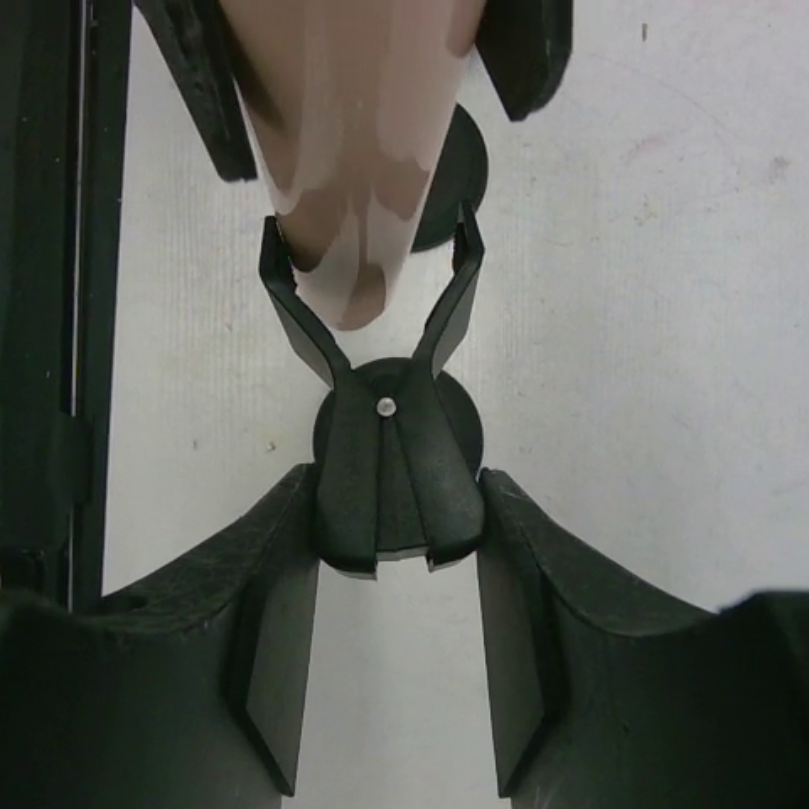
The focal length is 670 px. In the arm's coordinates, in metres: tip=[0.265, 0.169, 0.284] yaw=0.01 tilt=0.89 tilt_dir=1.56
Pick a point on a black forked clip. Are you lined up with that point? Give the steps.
Black forked clip: at (381, 422)
Where the gripper would land, going straight down: (399, 485)
Error right in the picture ≈ -0.004 m
Error up in the picture ≈ 0.015 m
Picture right, in the arm's axes = (cos(yaw), sin(yaw)) = (cos(0.01), sin(0.01)) = (1.000, 0.010)
Picture up, in the arm's axes = (-sin(yaw), cos(yaw)) = (-0.010, 1.000)
Move = error right × picture right + error up × picture up = -0.004 × (1.000, 0.010) + 0.015 × (-0.010, 1.000) = (-0.004, 0.015) m
Target = tip + move = (0.265, 0.169) + (-0.004, 0.015) = (0.261, 0.184) m
Distance to move = √((-0.004)² + 0.015²) = 0.016 m
Lined up (within 0.02 m)? 0.016 < 0.02, so yes
